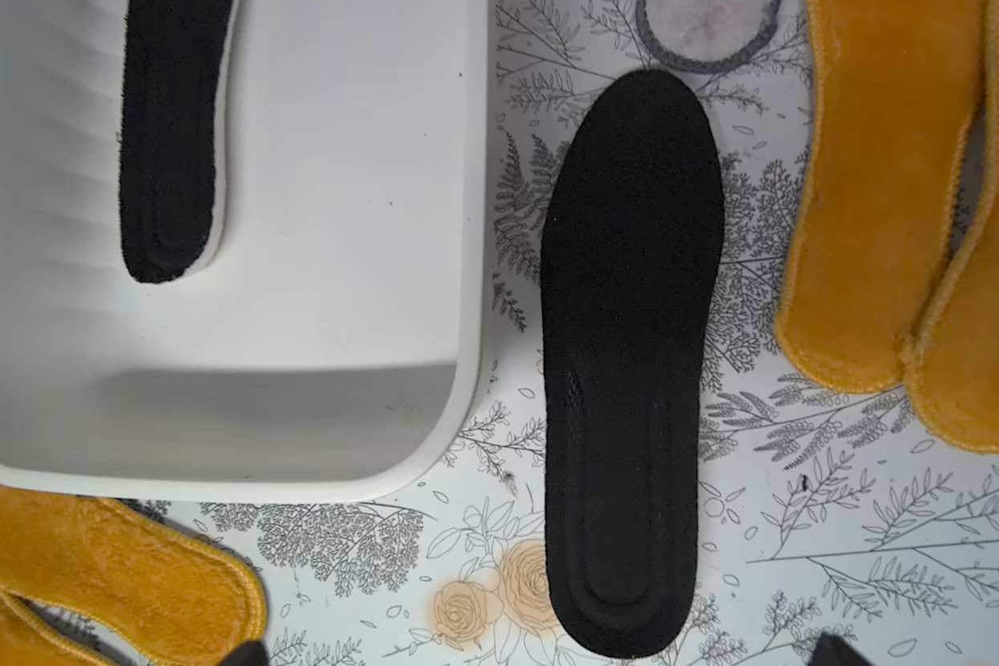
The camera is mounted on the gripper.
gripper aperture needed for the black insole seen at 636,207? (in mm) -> Probably around 67 millimeters.
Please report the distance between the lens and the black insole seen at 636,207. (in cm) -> 23.7 centimeters or so.
